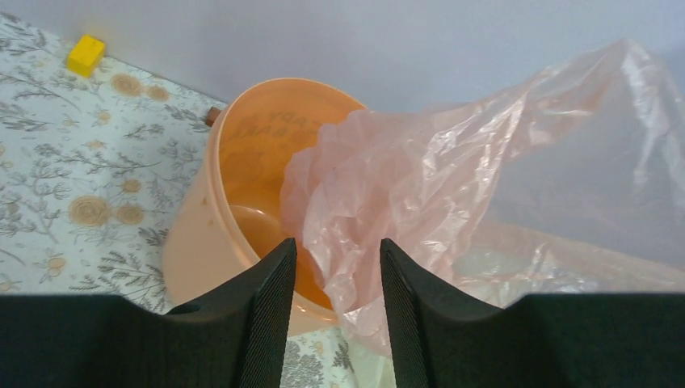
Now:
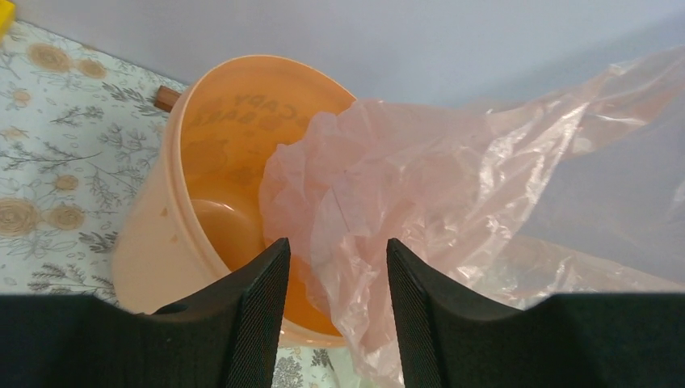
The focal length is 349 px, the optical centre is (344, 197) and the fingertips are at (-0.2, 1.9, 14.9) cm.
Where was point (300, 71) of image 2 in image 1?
[323, 91]
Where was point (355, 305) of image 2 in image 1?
[342, 276]
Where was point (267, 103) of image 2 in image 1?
[297, 119]
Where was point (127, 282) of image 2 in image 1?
[173, 271]
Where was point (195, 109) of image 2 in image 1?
[235, 125]
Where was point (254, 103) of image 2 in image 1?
[285, 119]
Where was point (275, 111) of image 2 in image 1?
[304, 127]
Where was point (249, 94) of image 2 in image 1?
[280, 112]
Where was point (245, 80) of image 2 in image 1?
[276, 99]
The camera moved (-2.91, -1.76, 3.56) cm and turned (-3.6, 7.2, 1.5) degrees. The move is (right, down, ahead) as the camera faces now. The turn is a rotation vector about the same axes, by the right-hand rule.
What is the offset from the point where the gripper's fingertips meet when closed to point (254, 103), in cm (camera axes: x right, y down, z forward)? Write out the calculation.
Match in image 1: (285, 119)
Lens distortion: small
Corrected for the turn = (285, 119) rotated by (3.6, -7.2, -1.5) degrees = (235, 95)
Parallax in x = 235 - 254 = -19 px
Pixels from centre = 235 - 344 = -109 px
Depth = (focal length · move right - pixels from centre · move ahead) / parallax = (349 · (-2.91) - (-109) · 3.56) / (-19) = (-1015.59 - (-388.04)) / (-19) = -627.55 / (-19) = 33.0 cm
Right of the camera ≈ -8.6 cm
Down from the camera ≈ -9.0 cm
From the fingertips = (right, down, depth) - fingertips = (-8.6, -9.0, 33.0) - (-0.2, 1.9, 14.9) = (-8.4, -10.9, 18.1) cm
Would the fingertips close on that exact spot? no
